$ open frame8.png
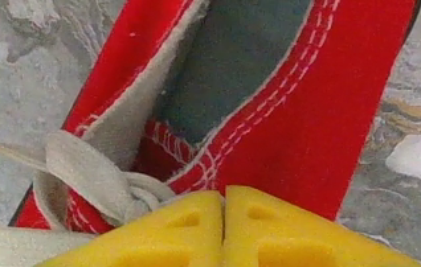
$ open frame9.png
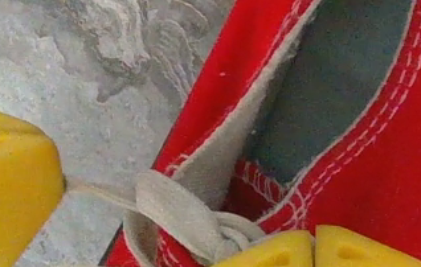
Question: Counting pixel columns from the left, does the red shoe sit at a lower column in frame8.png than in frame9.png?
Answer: yes

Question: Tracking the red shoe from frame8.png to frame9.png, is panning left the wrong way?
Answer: yes

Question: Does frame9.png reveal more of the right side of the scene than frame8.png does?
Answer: no

